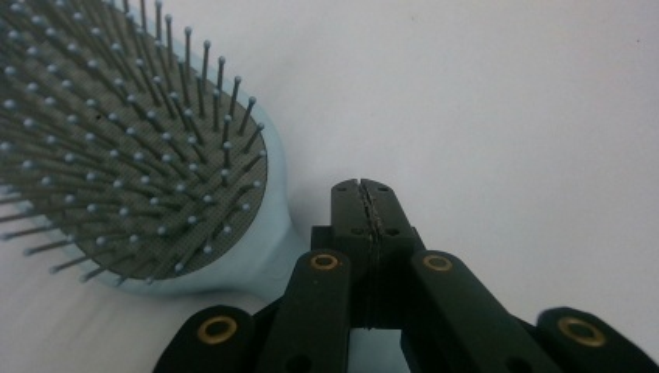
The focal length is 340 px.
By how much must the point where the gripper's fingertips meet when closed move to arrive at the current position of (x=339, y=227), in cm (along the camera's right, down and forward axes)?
(-0.7, 0.2, -3.5)

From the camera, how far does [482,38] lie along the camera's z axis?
14.9 centimetres

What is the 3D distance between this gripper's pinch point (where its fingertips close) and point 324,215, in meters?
0.014

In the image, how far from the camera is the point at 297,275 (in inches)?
2.59

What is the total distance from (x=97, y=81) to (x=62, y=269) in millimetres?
61

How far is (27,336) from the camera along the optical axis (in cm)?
10.2

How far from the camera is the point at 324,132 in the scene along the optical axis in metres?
0.129

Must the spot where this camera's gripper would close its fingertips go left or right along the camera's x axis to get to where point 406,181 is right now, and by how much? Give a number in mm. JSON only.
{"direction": "right", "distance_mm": 19}

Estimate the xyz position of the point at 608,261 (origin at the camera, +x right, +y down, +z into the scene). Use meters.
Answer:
(0.107, 0.029, 0.128)

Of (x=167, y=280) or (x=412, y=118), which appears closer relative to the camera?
(x=167, y=280)

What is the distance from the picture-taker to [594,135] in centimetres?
14.2

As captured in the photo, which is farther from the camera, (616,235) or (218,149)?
(616,235)

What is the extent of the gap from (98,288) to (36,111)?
57 millimetres

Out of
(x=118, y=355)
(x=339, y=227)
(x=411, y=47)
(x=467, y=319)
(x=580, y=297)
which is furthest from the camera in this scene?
(x=411, y=47)

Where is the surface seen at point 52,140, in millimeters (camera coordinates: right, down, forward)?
(-67, -11, 81)

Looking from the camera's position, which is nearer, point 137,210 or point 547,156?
point 137,210

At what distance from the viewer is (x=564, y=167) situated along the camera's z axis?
136 millimetres

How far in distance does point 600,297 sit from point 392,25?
0.135 metres

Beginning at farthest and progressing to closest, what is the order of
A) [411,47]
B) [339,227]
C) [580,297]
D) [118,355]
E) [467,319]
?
[411,47]
[580,297]
[118,355]
[339,227]
[467,319]

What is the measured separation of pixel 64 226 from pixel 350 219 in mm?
70

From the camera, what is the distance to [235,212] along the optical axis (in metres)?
0.090

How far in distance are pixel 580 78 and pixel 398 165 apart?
0.317ft

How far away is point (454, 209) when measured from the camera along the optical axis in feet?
0.415

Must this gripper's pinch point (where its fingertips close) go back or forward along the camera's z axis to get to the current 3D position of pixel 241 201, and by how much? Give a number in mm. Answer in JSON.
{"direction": "back", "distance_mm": 23}

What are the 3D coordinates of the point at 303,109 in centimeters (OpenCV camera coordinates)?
(-1.0, -3.0, 13.1)

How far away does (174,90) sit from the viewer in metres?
0.091
